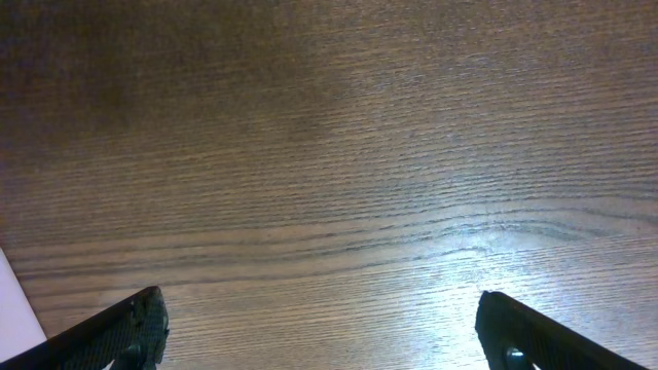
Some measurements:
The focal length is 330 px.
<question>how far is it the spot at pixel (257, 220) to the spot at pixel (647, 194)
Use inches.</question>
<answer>7.8 inches.</answer>
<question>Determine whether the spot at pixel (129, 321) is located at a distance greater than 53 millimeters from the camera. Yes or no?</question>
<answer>Yes.</answer>
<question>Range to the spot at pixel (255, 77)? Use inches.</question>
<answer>5.9 inches.</answer>
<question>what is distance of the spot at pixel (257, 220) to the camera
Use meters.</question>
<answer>0.166 meters.</answer>
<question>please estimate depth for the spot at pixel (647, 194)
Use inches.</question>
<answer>6.6 inches.</answer>
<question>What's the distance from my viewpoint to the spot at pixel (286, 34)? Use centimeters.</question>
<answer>14.7 centimeters.</answer>
